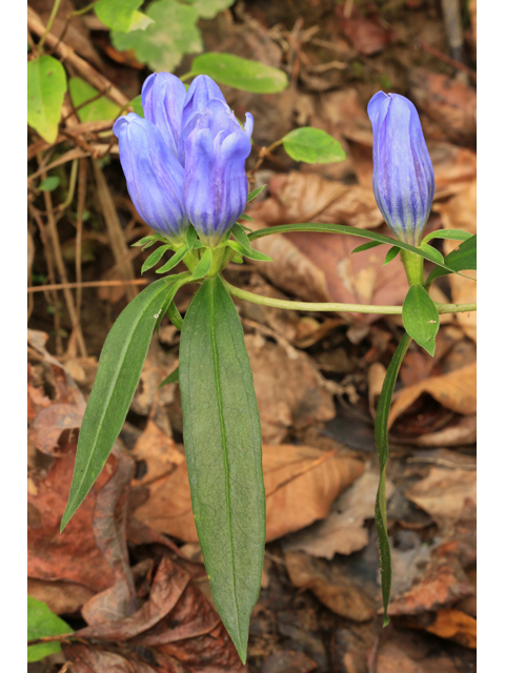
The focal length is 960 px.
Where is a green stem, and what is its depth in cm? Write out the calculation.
Pixel: (341, 306)
Opposite edges: (227, 289), (473, 310)
Size in pixels = √((473 - 227)² + (310 - 289)²) = 247 px
True size ≈ 5.8 cm
Distance = focal length × true size / size in pixels = 960 × 5.8 / 247 = 22.5 cm
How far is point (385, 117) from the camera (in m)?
0.222
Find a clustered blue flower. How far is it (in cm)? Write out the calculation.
Pixel: (185, 159)
Opposite edges: (166, 73), (204, 243)
Size in pixels = √((204 - 166)² + (243 - 73)²) = 174 px
True size ≈ 3.9 cm
Distance = focal length × true size / size in pixels = 960 × 3.9 / 174 = 21.5 cm
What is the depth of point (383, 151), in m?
0.226
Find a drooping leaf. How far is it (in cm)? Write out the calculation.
Pixel: (223, 453)
Opposite edges: (207, 280), (242, 658)
Size in pixels = √((242 - 207)² + (658 - 280)²) = 380 px
True size ≈ 8.3 cm
Distance = focal length × true size / size in pixels = 960 × 8.3 / 380 = 21.0 cm
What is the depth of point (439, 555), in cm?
31.2
